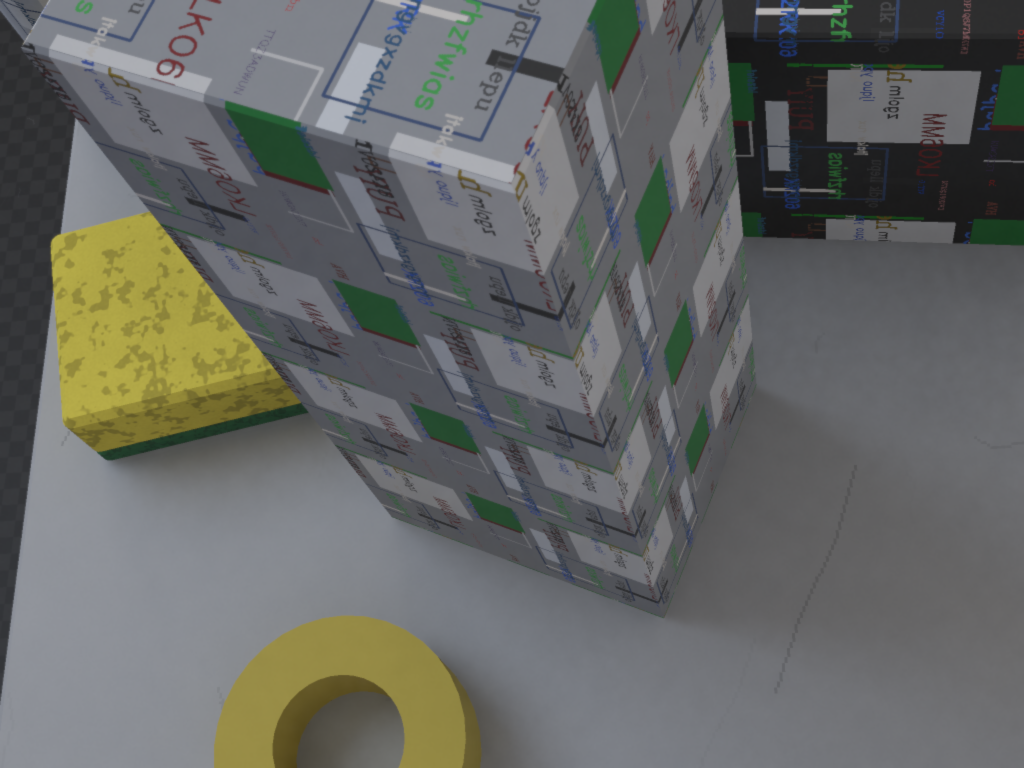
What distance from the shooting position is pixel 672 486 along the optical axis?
0.344 metres

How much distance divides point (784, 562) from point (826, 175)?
0.095 meters

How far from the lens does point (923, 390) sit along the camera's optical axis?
0.397 metres

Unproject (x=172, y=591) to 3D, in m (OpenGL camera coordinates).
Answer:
(-0.089, -0.054, -0.412)

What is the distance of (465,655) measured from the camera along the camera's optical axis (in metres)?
0.391

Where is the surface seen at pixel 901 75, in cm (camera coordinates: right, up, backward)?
(8.5, 6.7, -34.4)

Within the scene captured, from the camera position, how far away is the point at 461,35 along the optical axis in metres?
0.205

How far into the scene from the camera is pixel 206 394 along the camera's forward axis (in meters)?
0.403

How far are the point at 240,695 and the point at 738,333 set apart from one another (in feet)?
0.480

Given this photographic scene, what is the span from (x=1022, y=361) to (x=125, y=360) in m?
0.229

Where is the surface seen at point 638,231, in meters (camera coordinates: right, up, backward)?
(0.020, 0.025, -0.253)

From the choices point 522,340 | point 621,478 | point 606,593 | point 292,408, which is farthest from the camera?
point 292,408

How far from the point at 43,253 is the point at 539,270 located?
4.746 ft

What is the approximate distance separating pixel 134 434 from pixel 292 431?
41 mm

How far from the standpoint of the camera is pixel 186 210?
0.827ft

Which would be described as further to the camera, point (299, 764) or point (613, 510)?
point (299, 764)

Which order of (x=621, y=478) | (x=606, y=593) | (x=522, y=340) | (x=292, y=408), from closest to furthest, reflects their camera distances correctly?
(x=522, y=340), (x=621, y=478), (x=606, y=593), (x=292, y=408)

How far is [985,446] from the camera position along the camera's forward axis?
389mm

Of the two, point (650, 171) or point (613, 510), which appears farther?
point (613, 510)

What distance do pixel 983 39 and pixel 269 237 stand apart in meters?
0.165

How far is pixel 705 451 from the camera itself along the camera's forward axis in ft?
1.206

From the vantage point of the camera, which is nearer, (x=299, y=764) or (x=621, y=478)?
(x=621, y=478)

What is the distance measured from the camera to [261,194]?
0.232 metres
